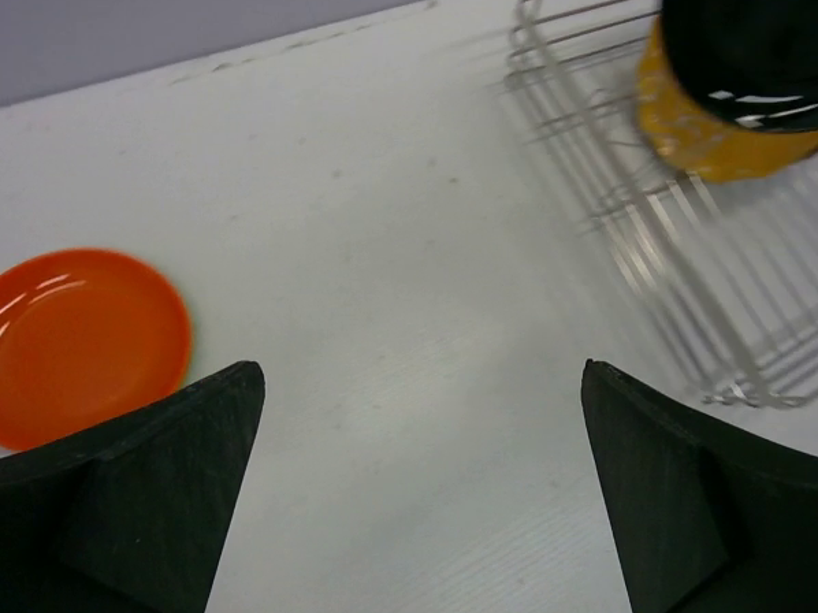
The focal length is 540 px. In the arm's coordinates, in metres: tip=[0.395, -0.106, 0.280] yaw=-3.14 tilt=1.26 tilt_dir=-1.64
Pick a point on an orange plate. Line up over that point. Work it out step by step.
Orange plate: at (96, 329)
Where the gripper would land: (360, 465)
Gap right in the image ~ -0.197 m
Gap up in the image ~ 0.090 m
Image right, in the arm's axes = (cos(yaw), sin(yaw)) = (cos(-3.14), sin(-3.14)) = (-1.000, -0.002)
Image up, in the arm's axes = (-sin(yaw), cos(yaw)) = (0.002, -1.000)
Move = gap right * image right + gap up * image up = -0.197 * (-1.000, -0.002) + 0.090 * (0.002, -1.000) = (0.197, -0.090) m
Goal = tip + move = (0.395, -0.106) + (0.197, -0.090) = (0.592, -0.196) m
Distance to move = sqrt(0.197**2 + (-0.090)**2) = 0.217 m
Lined up before the move (within 0.02 m)? 0.217 >= 0.02, so no
